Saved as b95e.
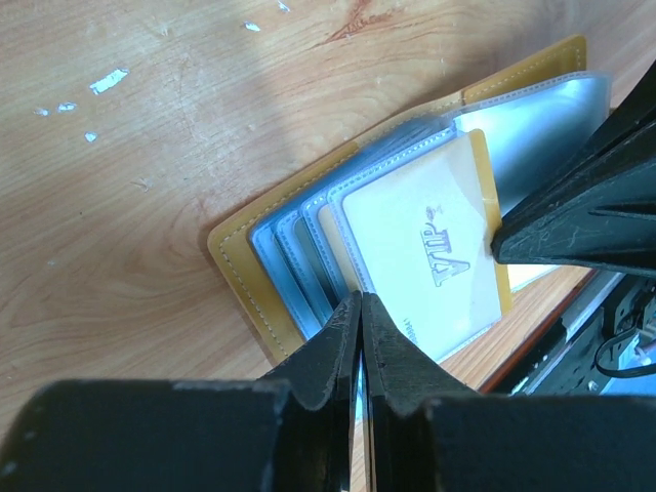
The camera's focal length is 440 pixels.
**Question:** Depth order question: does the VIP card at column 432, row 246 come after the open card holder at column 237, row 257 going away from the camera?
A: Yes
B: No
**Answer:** A: Yes

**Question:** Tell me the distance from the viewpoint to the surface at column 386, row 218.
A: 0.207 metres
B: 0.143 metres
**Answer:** B: 0.143 metres

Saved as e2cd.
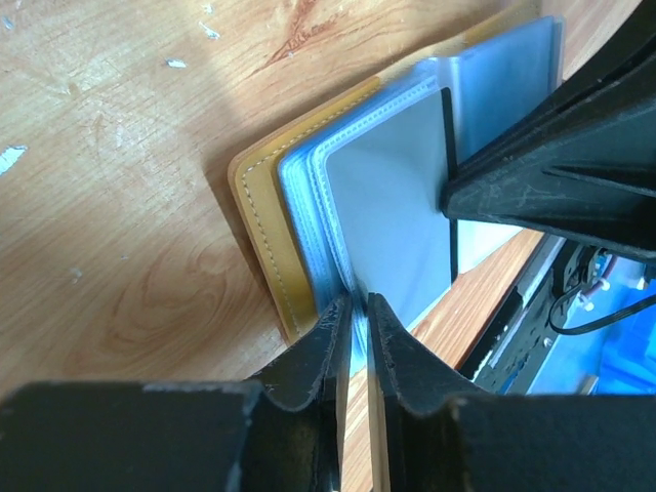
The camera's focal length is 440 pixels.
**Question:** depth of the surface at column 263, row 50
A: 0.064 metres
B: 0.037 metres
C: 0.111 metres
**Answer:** C: 0.111 metres

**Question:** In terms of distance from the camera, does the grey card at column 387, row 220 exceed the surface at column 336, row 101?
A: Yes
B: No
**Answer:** A: Yes

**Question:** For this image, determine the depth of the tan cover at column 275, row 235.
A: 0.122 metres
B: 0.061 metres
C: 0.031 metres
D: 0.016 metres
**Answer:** A: 0.122 metres

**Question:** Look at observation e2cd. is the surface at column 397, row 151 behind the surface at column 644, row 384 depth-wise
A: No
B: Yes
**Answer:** A: No

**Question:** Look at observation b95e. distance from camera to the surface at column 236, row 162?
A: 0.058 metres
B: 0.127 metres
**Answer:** B: 0.127 metres

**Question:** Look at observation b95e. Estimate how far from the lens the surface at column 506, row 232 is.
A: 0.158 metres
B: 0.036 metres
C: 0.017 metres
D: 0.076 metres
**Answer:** A: 0.158 metres

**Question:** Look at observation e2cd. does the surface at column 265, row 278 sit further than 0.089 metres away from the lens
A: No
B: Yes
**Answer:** B: Yes

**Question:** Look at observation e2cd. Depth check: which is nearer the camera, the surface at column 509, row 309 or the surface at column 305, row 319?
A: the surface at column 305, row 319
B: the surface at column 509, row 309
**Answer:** A: the surface at column 305, row 319

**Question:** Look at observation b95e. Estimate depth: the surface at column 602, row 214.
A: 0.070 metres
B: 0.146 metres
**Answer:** B: 0.146 metres

